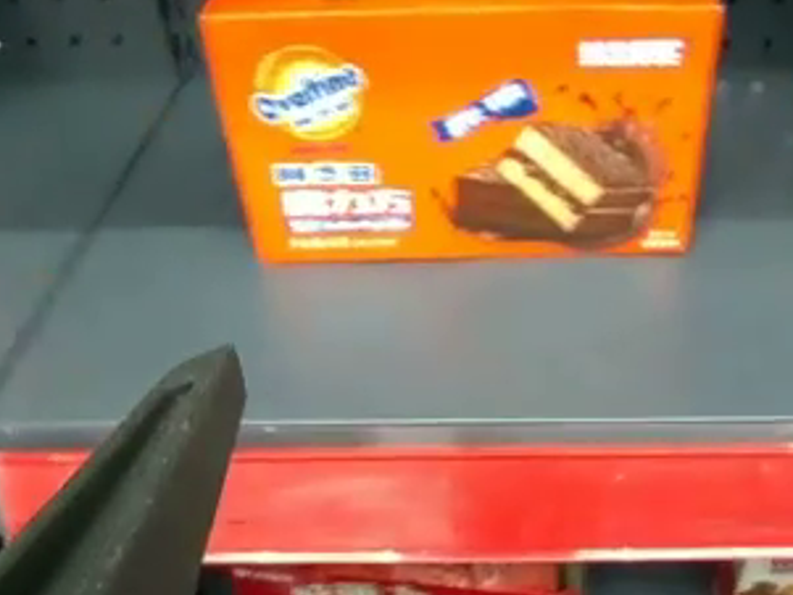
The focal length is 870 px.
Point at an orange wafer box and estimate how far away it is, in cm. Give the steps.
Location: (464, 111)
Edges: (223, 118), (708, 112)
Apparent size = √((708 − 223)² + (118 − 112)²) = 485 px
Real size ≈ 17.9 cm
Distance = focal length × real size / apparent size = 870 × 17.9 / 485 = 32.1 cm
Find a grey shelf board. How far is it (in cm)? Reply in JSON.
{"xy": [760, 335], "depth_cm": 33.1}
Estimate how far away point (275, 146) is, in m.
0.322
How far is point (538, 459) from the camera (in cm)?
28.4
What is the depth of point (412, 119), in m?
0.319
